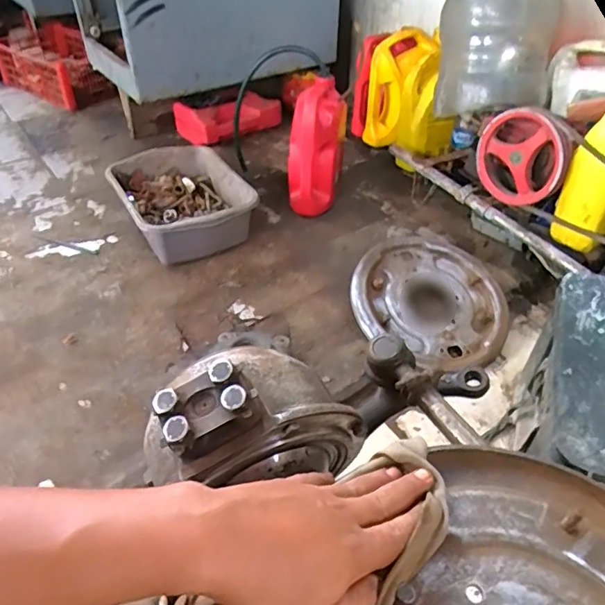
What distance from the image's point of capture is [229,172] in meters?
1.166

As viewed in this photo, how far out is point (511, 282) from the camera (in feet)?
3.494

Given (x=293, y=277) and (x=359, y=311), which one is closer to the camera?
(x=359, y=311)

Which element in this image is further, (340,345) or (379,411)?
(340,345)

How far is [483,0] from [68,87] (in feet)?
3.732

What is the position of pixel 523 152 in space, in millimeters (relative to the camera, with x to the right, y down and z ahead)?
(400, -271, 957)

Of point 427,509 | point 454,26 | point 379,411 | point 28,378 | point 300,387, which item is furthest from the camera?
point 454,26

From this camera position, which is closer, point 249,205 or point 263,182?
point 249,205

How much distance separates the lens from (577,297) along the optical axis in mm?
743

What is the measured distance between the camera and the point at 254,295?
104.9cm

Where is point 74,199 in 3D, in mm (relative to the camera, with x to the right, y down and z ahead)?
(-540, -244, 1251)

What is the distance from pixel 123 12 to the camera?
1.037m

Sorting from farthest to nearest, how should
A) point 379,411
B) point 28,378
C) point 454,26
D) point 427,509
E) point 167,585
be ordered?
point 454,26 > point 28,378 > point 379,411 > point 427,509 > point 167,585

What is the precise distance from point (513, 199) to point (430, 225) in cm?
20.2

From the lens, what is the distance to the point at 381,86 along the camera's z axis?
51.45 inches

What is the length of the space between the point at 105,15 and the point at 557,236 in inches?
45.65

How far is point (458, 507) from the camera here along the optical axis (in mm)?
355

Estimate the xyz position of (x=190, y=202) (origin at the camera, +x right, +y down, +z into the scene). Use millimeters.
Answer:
(-239, -214, 1128)

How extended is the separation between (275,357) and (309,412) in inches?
2.65

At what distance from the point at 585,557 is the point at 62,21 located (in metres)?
1.852

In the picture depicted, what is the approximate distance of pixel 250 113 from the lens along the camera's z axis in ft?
4.566

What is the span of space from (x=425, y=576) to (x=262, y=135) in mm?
1310

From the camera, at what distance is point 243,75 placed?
1.284 metres
